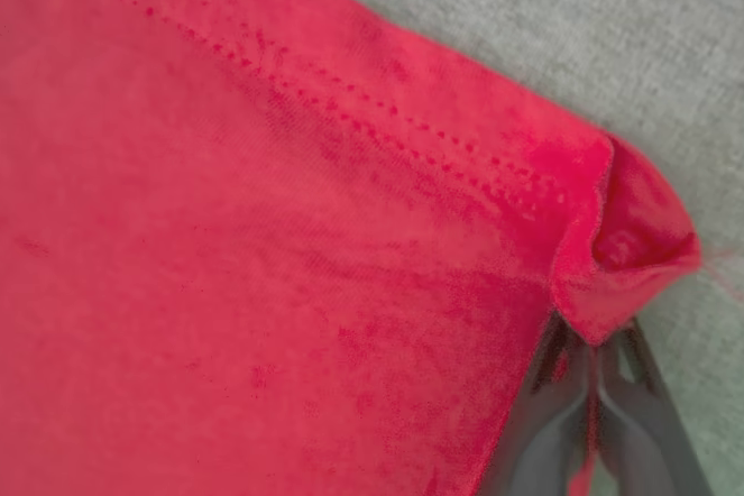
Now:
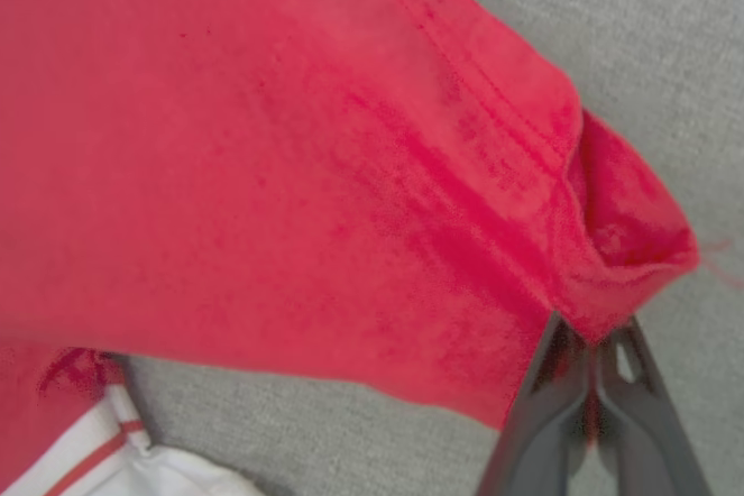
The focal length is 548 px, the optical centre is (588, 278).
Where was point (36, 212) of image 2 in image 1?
out of view
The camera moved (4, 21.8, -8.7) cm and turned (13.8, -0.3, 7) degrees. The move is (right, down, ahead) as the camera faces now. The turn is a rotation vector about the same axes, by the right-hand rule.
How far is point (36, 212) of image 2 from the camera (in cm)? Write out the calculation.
In image 1: out of view, so can't triangulate
Depth ≈ 15.2 cm
